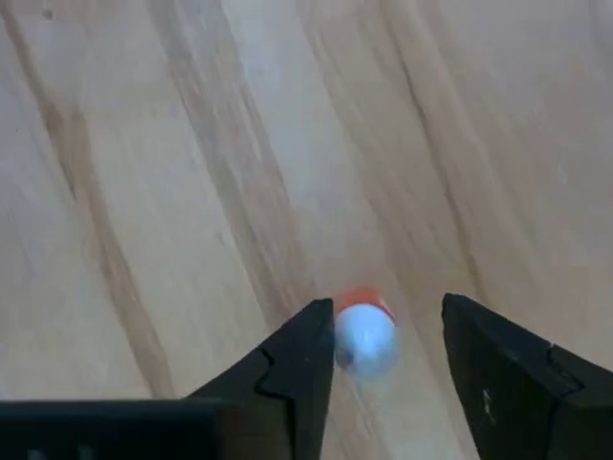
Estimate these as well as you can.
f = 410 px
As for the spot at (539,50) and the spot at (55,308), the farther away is the spot at (55,308).
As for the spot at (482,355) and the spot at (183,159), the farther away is the spot at (183,159).
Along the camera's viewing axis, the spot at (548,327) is 0.130 m out.
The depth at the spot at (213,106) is 0.144 m.
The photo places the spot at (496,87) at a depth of 0.131 m.
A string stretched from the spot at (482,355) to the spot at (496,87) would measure 0.093 m.
